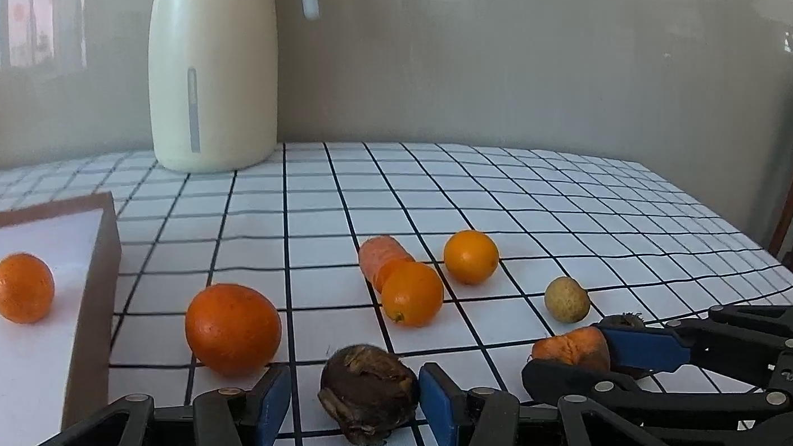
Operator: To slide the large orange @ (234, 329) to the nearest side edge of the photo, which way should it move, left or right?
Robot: left
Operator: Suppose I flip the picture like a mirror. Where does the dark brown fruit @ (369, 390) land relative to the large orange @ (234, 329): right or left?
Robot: left
